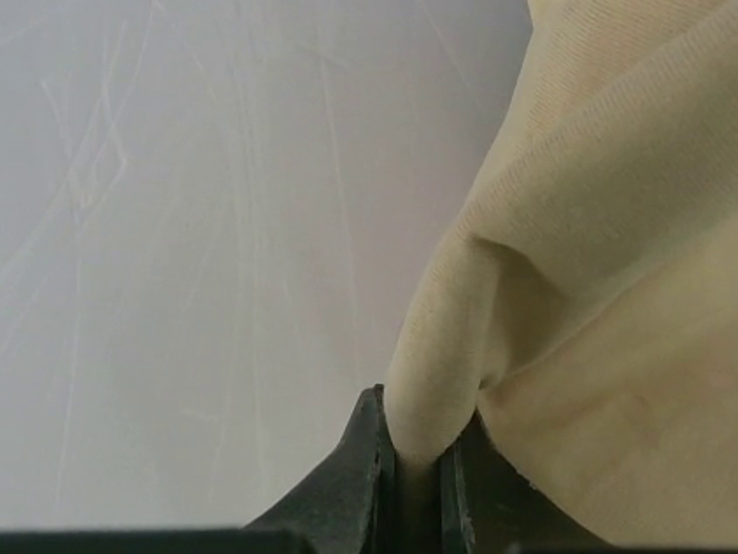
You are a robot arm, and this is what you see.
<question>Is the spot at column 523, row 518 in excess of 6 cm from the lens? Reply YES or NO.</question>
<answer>YES</answer>
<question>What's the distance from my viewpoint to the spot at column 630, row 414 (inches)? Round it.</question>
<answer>Approx. 7 in</answer>
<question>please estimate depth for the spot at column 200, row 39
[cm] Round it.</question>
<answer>Approx. 26 cm</answer>
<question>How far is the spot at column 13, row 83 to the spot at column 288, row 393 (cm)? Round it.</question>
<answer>Approx. 14 cm</answer>
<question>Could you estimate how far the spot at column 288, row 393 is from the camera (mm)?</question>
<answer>Approx. 262 mm</answer>
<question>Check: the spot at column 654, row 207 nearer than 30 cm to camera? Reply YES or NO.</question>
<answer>YES</answer>
